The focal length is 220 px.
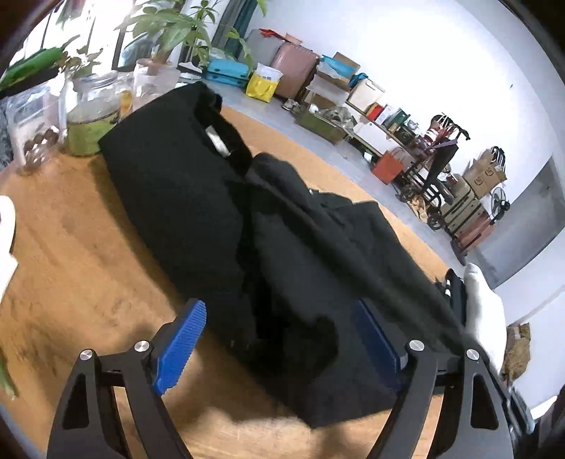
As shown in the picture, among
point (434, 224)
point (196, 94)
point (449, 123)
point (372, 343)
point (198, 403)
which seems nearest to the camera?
point (372, 343)

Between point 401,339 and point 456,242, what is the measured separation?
10.077 feet

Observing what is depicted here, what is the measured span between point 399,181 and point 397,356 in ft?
7.500

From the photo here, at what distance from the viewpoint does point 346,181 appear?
0.474 meters

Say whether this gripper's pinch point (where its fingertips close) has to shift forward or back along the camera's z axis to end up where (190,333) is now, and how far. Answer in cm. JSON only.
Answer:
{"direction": "back", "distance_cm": 4.4}

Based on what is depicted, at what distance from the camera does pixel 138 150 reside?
177 millimetres

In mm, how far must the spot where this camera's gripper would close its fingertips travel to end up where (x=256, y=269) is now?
41

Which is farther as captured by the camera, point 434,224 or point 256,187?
point 434,224

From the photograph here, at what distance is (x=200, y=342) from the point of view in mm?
164

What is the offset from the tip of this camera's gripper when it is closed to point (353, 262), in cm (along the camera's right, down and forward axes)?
(5.4, -1.9, 2.2)

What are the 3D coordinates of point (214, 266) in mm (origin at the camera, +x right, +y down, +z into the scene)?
(-52, 21, 167)

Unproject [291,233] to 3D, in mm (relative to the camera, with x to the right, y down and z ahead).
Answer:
(9, -5, 167)

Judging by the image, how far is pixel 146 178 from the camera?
0.171 m

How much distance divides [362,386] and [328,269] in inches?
3.74

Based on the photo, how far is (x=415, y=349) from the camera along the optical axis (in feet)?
0.207

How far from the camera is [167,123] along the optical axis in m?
0.197

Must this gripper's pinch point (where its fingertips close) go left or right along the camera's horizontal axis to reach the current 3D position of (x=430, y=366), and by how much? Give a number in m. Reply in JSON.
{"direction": "right", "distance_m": 0.052}

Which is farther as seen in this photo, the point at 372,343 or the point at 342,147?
the point at 342,147

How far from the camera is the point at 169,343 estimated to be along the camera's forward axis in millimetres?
69

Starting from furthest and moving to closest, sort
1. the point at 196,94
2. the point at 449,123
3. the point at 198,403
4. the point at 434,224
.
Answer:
the point at 434,224, the point at 449,123, the point at 196,94, the point at 198,403

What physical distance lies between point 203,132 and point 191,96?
6.8cm

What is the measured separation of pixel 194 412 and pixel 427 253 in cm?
57.9

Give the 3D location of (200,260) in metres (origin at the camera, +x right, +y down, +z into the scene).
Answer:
(-0.064, 0.016, 0.167)

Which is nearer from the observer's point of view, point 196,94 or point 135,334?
point 135,334

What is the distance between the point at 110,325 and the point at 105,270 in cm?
5.2

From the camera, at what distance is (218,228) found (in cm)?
17.3

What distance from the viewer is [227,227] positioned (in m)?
0.175
